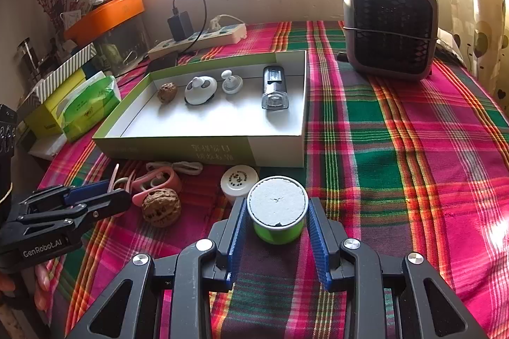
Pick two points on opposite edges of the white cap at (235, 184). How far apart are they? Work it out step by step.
True span: about 2.7 cm
Opposite edges: (226, 197), (249, 166)
Span in pixels = sqrt((249 - 226)^2 + (197 - 166)^2) = 39 px
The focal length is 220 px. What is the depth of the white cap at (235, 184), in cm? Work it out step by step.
Depth = focal length * true span / span in pixels = 220 * 2.7 / 39 = 15.2 cm
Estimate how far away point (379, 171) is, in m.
0.153
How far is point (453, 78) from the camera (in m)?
0.235
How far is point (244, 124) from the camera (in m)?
0.212
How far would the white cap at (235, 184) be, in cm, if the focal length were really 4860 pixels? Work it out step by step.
Depth = focal length * true span / span in pixels = 4860 * 2.7 / 39 = 336.5 cm
